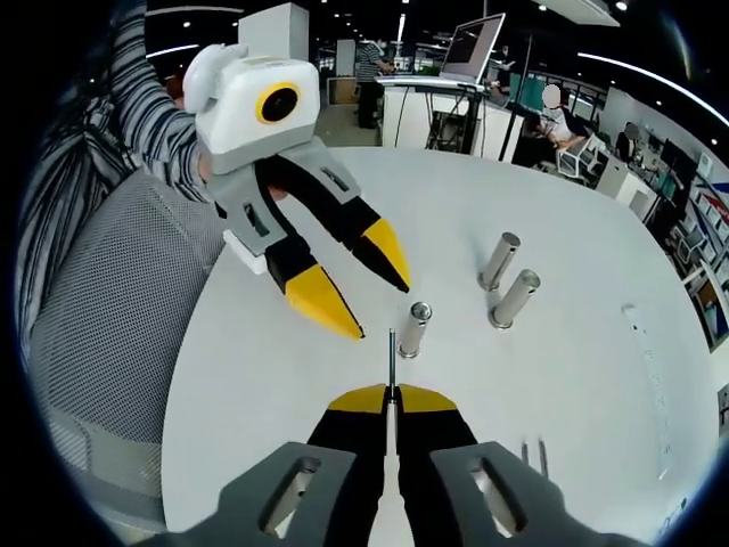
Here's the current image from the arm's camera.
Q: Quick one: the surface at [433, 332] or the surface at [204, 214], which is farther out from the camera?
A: surface at [204, 214]
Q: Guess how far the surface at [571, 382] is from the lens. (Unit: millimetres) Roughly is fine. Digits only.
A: 165
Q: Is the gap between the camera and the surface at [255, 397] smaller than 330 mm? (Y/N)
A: Y
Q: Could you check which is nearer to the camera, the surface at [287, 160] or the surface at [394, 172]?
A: surface at [287, 160]
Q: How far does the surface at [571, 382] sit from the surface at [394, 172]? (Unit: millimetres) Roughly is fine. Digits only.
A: 409
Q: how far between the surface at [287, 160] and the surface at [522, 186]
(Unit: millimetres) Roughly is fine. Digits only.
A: 472
